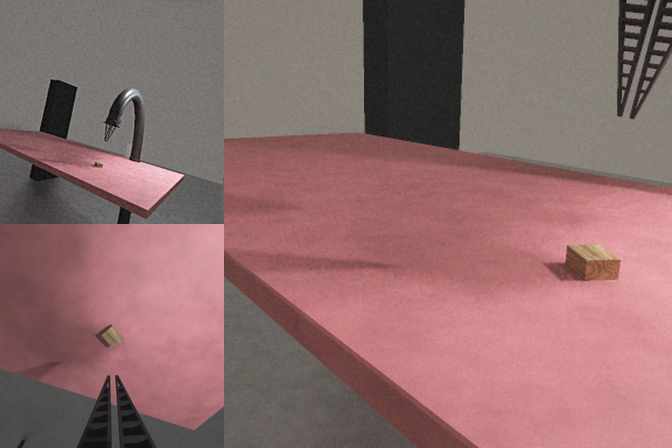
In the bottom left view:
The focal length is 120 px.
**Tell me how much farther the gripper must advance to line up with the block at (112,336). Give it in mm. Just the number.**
125

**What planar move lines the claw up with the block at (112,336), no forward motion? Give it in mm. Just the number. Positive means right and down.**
4, -9

